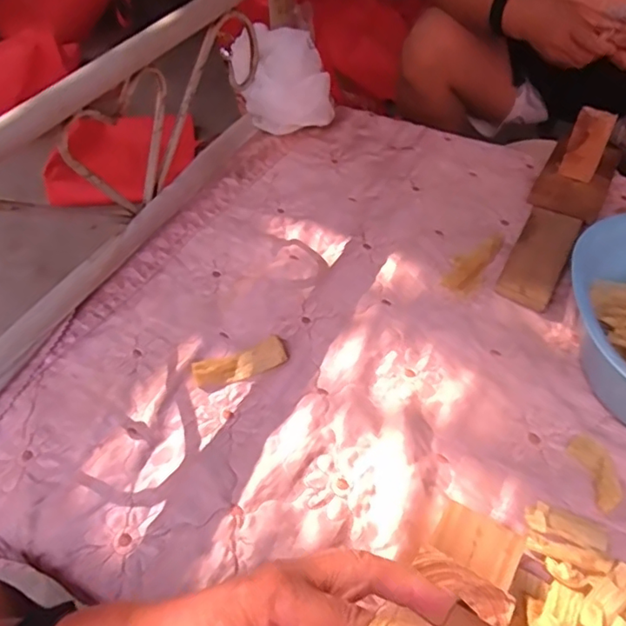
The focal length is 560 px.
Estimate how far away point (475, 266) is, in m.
0.69
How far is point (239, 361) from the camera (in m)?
0.60
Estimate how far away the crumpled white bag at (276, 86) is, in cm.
85.4
